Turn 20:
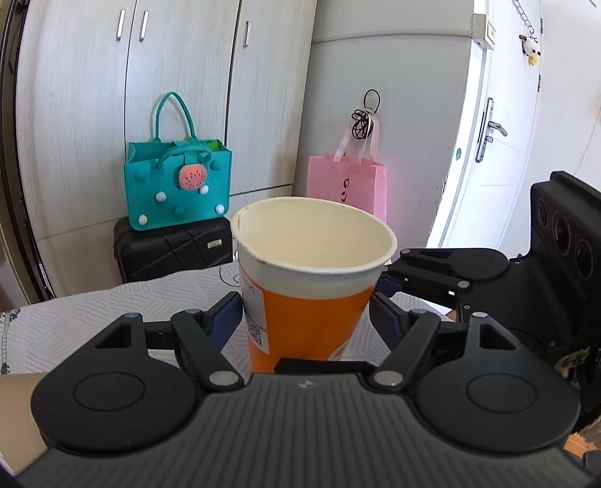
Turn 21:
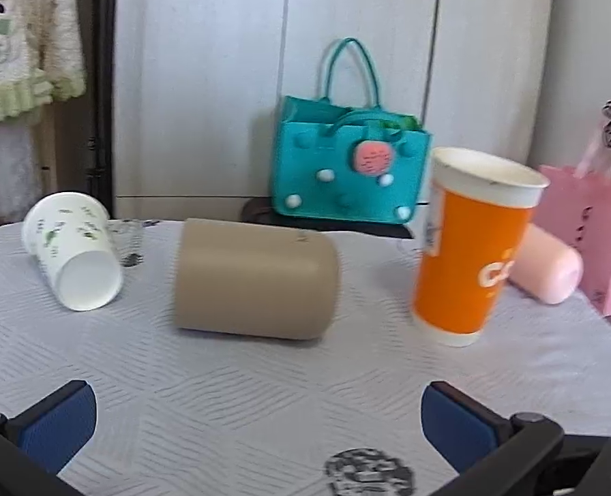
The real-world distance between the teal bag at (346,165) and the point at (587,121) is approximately 64.8 cm.
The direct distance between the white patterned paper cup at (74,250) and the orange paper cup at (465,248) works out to 26.9 cm.
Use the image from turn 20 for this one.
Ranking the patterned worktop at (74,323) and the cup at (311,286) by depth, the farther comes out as the patterned worktop.
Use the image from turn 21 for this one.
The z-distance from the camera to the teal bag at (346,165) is 95.6 cm.
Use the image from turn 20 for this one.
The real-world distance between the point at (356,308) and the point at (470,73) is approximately 78.1 cm.
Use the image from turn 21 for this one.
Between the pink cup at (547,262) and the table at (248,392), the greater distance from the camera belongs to the pink cup.
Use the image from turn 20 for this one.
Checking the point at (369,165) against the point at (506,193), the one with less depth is the point at (369,165).
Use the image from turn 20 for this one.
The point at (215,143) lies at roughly 78.7 cm from the camera.
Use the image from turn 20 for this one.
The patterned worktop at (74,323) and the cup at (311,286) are 24.5 cm apart.
